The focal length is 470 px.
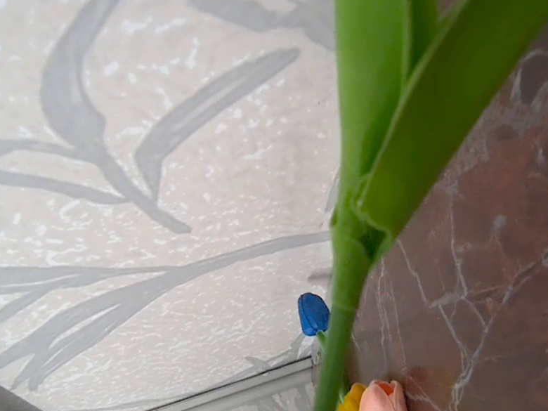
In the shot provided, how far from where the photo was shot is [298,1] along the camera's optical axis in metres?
0.246

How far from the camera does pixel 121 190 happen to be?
1.061 feet

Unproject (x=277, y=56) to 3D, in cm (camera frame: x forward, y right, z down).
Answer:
(26.9, 0.3, -7.5)

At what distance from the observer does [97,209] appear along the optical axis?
1.084ft

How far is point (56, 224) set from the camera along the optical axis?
0.331 m

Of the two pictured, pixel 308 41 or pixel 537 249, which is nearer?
pixel 537 249

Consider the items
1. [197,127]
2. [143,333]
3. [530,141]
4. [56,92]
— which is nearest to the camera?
[530,141]

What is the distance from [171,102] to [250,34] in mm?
58

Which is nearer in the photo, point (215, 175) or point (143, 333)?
point (215, 175)

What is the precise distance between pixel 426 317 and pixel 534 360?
89 mm

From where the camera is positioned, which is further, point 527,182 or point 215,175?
point 215,175

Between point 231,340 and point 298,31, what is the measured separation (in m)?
0.434

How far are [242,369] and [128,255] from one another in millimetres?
386

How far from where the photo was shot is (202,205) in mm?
361

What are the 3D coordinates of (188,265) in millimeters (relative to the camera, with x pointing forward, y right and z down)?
(427, -75, 52)

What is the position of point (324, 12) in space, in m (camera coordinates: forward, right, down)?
(0.254, 0.027, -0.092)

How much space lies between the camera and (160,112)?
0.279 metres

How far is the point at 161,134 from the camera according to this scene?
0.963ft

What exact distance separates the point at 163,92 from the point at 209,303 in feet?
0.918

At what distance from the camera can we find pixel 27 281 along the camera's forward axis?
373mm

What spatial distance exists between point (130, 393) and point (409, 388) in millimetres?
449

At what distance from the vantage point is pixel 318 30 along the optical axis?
0.859 feet

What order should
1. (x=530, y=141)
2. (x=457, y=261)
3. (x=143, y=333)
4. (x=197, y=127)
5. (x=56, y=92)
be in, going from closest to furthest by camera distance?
(x=530, y=141) → (x=457, y=261) → (x=56, y=92) → (x=197, y=127) → (x=143, y=333)
